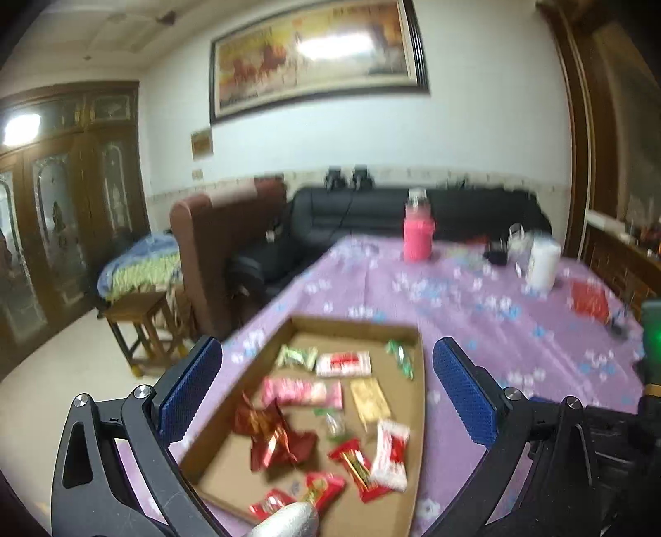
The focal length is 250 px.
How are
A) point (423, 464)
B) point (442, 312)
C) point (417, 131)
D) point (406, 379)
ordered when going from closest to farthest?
point (423, 464) < point (406, 379) < point (442, 312) < point (417, 131)

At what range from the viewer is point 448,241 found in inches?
57.89

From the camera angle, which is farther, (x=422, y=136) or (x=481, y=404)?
(x=422, y=136)

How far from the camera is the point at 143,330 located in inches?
53.07

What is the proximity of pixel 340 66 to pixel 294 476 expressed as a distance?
86.32 inches

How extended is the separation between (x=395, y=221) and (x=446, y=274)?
1.073 metres

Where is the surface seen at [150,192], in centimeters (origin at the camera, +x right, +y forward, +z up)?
(-227.6, 259.5, 100.4)

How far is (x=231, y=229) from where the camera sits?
4.832ft

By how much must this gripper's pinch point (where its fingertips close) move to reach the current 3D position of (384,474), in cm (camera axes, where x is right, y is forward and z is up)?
(5.1, 3.9, -14.7)

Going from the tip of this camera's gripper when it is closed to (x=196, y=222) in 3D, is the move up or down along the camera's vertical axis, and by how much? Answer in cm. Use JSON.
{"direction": "up", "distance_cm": 28.7}

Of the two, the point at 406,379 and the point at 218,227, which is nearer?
the point at 406,379

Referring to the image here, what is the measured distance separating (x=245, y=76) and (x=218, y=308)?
1996 millimetres

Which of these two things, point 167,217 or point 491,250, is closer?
point 491,250

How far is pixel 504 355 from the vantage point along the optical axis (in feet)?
1.025

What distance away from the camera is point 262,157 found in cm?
198.8

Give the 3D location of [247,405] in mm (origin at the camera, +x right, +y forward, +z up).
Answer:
(-86, 239, -146)

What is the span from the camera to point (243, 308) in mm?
1517

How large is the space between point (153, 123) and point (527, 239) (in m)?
3.838

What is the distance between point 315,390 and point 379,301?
260 mm

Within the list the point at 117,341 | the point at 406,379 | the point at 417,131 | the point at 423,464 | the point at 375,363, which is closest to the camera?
the point at 423,464

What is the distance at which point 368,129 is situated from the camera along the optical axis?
64.72 inches

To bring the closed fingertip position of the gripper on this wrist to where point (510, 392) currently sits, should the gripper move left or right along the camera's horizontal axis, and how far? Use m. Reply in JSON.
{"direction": "right", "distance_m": 0.063}

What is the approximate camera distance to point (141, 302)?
116.7 centimetres

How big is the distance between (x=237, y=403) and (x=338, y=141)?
187.9 cm

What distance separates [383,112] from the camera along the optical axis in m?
1.558

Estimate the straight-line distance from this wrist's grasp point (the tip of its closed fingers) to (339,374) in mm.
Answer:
212

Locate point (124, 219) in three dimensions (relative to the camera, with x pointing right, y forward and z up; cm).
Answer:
(-248.9, 235.2, 62.9)
